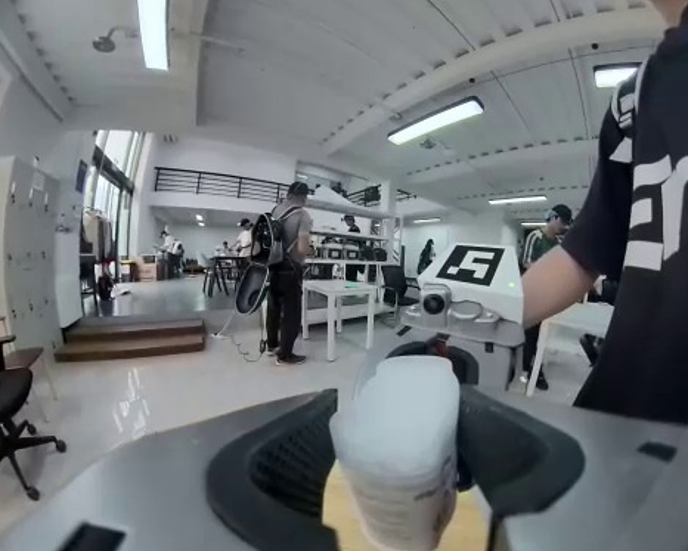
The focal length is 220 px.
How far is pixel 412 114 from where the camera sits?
2.308 metres

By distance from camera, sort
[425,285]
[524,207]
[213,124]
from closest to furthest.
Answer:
[425,285]
[213,124]
[524,207]

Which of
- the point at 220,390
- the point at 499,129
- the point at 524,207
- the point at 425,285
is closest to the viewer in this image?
the point at 425,285

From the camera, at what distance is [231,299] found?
3.747m

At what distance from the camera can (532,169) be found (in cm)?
280.0

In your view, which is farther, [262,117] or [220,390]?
[262,117]

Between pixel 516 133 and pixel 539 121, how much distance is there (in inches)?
15.44

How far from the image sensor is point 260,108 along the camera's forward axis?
2494 millimetres

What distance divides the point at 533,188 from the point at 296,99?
4805 millimetres

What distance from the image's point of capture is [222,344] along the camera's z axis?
2.603 meters

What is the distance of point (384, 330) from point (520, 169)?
12.200 feet

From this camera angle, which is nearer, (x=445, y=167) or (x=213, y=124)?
(x=213, y=124)

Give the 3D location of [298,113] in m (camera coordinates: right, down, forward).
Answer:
(-0.667, -2.105, 2.594)

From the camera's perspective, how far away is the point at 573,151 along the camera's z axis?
72.01 inches

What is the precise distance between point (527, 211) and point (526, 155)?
8.191 ft

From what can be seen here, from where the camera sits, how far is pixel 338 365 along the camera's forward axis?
2256mm

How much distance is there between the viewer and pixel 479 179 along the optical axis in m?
3.776

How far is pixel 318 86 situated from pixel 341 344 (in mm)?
3047

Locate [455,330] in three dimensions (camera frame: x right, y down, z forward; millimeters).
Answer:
(88, 45, 160)

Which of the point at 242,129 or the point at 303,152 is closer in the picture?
the point at 242,129

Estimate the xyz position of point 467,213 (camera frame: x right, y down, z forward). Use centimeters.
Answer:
(282.2, -148.9, 456.2)

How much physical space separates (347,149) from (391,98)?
1555 mm

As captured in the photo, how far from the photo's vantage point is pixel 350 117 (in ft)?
8.569
